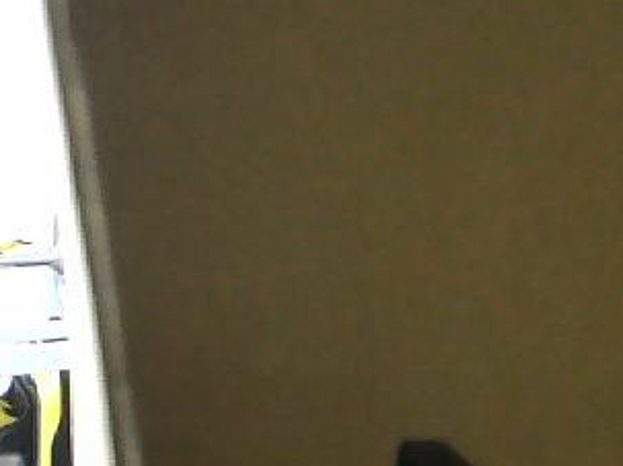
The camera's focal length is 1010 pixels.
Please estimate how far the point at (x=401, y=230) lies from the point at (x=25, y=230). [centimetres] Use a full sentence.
As the crow flies, the point at (x=401, y=230) to the point at (x=25, y=230) is 572.2 cm.
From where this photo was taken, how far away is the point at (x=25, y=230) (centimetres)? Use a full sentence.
The point at (x=25, y=230) sits 562.5 cm from the camera.
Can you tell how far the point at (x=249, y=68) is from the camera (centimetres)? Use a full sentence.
Along the camera's viewing axis, the point at (x=249, y=68) is 13.5 cm out.
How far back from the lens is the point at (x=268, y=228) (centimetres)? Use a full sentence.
The z-distance from the camera to the point at (x=268, y=228) is 13.4 cm.
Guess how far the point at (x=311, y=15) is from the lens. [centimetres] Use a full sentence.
From the lens, the point at (x=311, y=15) is about 13.8 cm away.
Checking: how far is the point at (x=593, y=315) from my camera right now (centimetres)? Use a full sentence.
The camera depth at the point at (x=593, y=315) is 14.6 cm.
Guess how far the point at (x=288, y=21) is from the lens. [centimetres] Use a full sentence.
The point at (x=288, y=21) lies at roughly 13.7 cm from the camera.
